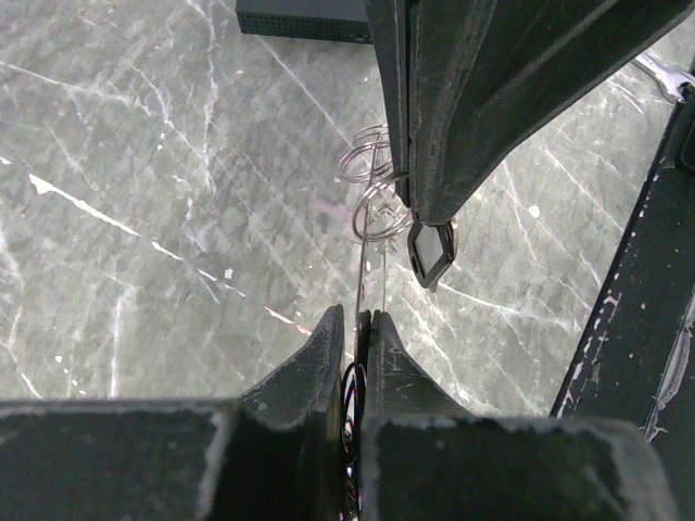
For this image, determine the depth of point 672,443.
Answer:
12.3 in
What distance separates point 89,155 from the camera?
Answer:
15.2 in
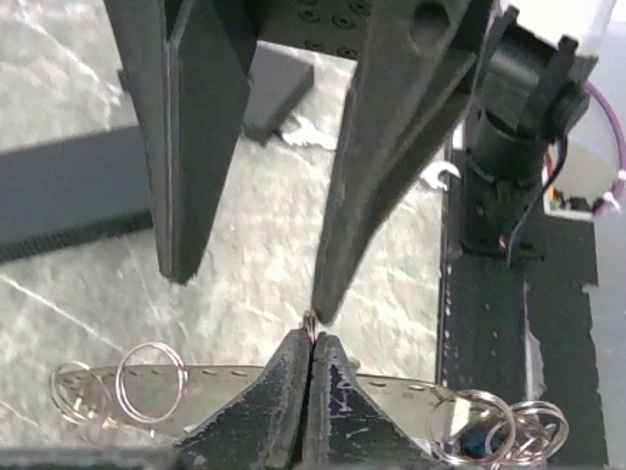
For this image, determine the depth of point 330,16.
Answer:
6.8 in
What distance separates point 92,46 from the camera?
Answer:
25.9 in
